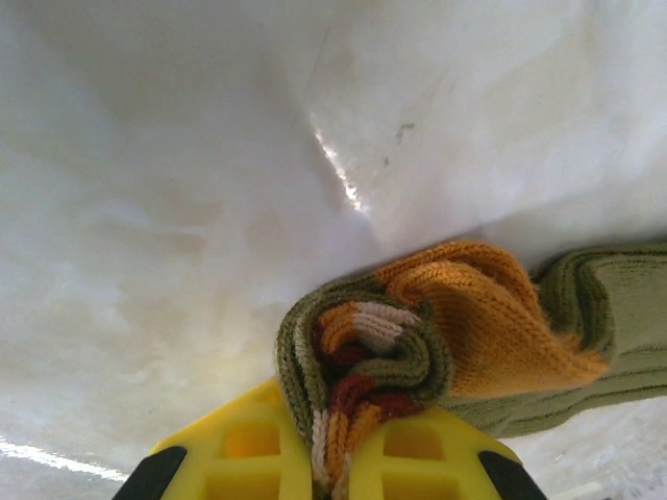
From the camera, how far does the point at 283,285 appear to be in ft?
0.279

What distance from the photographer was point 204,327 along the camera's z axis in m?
0.086

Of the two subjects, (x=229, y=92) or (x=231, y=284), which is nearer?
(x=229, y=92)

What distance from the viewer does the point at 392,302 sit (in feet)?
0.282

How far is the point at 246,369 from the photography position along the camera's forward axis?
3.88 inches

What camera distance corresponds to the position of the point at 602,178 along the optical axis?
3.62 inches

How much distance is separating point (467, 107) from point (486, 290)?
0.124 feet

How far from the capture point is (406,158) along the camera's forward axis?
0.074 m

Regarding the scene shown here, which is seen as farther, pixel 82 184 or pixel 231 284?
pixel 231 284

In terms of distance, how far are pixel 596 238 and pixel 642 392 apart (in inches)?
3.67

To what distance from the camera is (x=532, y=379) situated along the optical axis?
94 millimetres

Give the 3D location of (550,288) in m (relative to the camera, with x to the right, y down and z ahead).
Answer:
(0.057, 0.009, 0.103)

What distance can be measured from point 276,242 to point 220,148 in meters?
0.021

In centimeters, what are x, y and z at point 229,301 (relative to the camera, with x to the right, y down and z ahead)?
(-2.0, 1.0, 8.4)

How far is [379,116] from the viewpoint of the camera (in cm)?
6.7

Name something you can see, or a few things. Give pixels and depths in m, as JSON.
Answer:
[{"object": "green sock", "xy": [460, 324], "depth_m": 0.091}]
